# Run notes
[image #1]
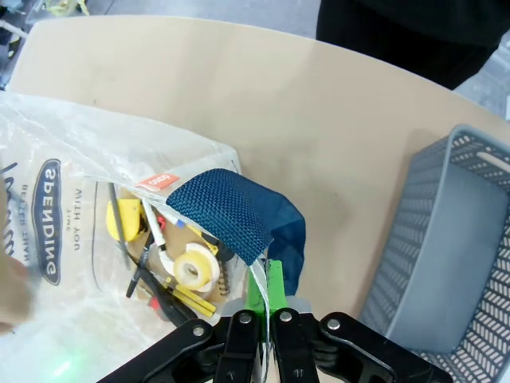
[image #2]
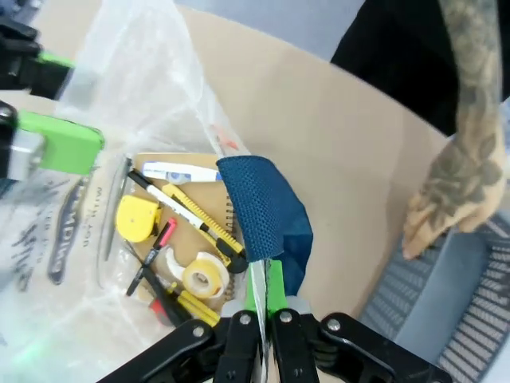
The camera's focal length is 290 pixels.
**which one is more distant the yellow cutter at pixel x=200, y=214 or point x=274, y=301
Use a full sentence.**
Of the yellow cutter at pixel x=200, y=214 and point x=274, y=301, the one sitting further away is the yellow cutter at pixel x=200, y=214.

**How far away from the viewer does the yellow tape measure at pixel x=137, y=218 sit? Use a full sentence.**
Seen from the camera, the yellow tape measure at pixel x=137, y=218 lies at a depth of 13.8 inches.

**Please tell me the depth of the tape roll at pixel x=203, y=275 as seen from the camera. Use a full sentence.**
The camera is separated from the tape roll at pixel x=203, y=275 by 14.5 inches.

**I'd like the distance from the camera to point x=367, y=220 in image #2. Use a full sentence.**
Measured from the camera, point x=367, y=220 in image #2 is 15.1 inches away.

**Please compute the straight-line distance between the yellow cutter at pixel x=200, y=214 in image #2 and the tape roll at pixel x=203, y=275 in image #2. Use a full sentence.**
The estimated distance from the tape roll at pixel x=203, y=275 in image #2 to the yellow cutter at pixel x=200, y=214 in image #2 is 3.3 inches.

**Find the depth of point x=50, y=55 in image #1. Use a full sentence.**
Point x=50, y=55 in image #1 appears at a camera distance of 15.7 inches.

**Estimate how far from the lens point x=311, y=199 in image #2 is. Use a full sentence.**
Point x=311, y=199 in image #2 has a depth from the camera of 15.1 inches.

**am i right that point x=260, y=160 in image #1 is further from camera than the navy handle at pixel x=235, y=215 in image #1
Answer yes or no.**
yes

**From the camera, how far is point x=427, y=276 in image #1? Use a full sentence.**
The camera's distance to point x=427, y=276 in image #1 comes out to 12.6 inches.

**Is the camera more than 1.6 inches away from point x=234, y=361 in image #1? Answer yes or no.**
yes

